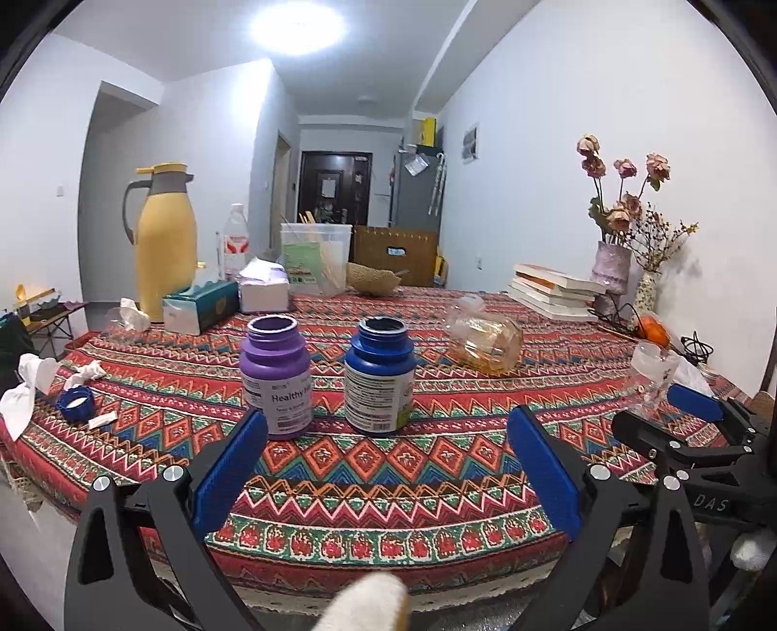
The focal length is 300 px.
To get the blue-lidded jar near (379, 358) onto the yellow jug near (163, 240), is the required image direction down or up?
Up.

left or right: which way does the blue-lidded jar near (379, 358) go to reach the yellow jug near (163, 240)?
Left.

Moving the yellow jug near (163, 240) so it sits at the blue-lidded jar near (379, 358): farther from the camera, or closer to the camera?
Closer.

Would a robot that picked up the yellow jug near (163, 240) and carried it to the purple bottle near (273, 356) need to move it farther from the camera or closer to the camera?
Closer.

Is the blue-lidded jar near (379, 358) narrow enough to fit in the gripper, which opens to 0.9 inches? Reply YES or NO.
NO.

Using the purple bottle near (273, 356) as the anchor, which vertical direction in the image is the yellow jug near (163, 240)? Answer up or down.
Up.

